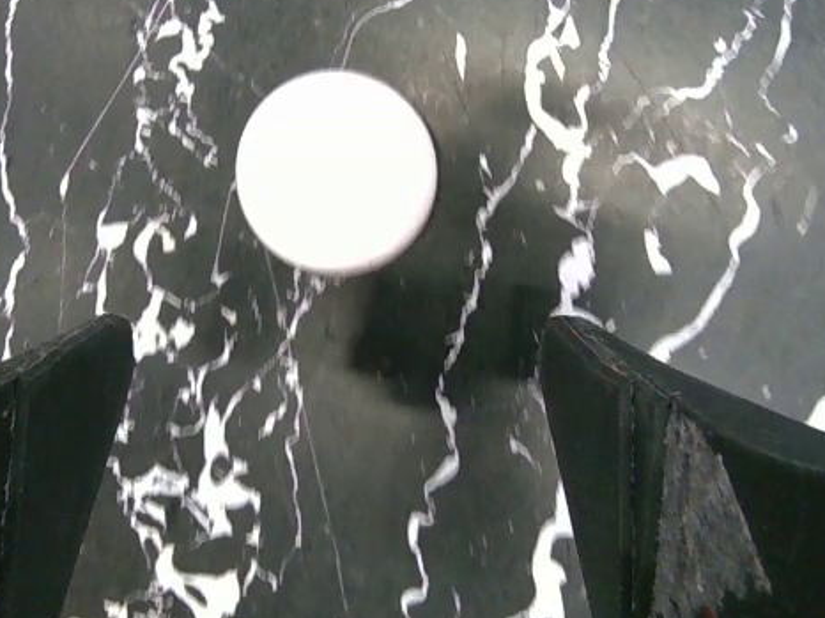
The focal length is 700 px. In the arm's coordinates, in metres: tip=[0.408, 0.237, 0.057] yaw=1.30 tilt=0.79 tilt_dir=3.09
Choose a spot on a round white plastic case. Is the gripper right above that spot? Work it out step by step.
Round white plastic case: at (337, 170)
Going straight down, the gripper lands at: (369, 295)
Error right in the picture ≈ -0.004 m
Error up in the picture ≈ 0.033 m
Picture right, in the arm's axes = (cos(yaw), sin(yaw)) = (cos(1.30), sin(1.30)) = (0.267, 0.964)
Picture up, in the arm's axes = (-sin(yaw), cos(yaw)) = (-0.964, 0.267)
Move = error right · picture right + error up · picture up = -0.004 · (0.267, 0.964) + 0.033 · (-0.964, 0.267) = (-0.033, 0.005) m
Target = tip + move = (0.408, 0.237) + (-0.033, 0.005) = (0.375, 0.242) m
Distance to move = √((-0.033)² + 0.005²) = 0.033 m
Lined up (within 0.02 m)? 0.033 ≥ 0.02, so no
